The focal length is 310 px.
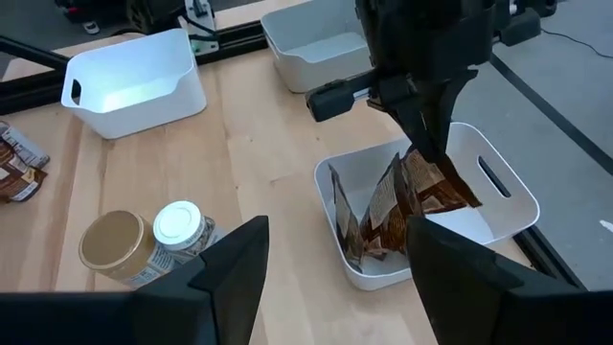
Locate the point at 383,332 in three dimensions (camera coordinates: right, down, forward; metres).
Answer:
(0.078, 0.162, 0.315)

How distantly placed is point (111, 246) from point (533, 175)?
5.207 feet

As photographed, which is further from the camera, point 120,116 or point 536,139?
point 536,139

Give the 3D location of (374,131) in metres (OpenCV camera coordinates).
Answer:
(0.100, -0.063, 0.467)

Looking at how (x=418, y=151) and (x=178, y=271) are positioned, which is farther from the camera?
(x=418, y=151)

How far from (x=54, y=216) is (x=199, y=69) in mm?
341

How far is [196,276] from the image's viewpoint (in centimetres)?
6.3

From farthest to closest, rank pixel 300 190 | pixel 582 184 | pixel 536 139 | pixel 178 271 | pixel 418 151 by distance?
pixel 536 139 → pixel 582 184 → pixel 300 190 → pixel 418 151 → pixel 178 271

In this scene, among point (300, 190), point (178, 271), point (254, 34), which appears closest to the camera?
point (178, 271)

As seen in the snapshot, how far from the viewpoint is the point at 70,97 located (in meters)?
0.47

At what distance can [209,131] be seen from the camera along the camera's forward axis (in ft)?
1.63

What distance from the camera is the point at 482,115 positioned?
5.158 feet

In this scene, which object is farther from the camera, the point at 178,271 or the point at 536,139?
the point at 536,139

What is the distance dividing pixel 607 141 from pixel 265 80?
1.69 m

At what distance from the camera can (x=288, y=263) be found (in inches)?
14.33

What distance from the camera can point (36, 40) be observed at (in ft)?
7.66

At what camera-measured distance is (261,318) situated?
332mm

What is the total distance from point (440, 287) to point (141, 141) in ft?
1.71

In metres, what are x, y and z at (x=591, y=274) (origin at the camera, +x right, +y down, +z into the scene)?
(1.020, 0.363, 1.101)

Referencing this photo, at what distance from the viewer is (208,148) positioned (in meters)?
0.48

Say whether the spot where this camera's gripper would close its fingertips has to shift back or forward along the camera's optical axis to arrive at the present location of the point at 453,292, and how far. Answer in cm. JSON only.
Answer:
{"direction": "back", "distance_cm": 3.4}

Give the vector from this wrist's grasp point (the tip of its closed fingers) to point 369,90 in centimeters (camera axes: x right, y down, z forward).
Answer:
(3.9, -8.6, 14.1)

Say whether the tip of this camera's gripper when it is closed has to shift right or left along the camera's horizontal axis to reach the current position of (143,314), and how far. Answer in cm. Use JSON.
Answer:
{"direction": "left", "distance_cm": 3.1}

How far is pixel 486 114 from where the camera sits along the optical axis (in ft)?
5.16

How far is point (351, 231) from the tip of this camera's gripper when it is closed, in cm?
18.0

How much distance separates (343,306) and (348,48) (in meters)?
0.45

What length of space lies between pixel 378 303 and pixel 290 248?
0.12m
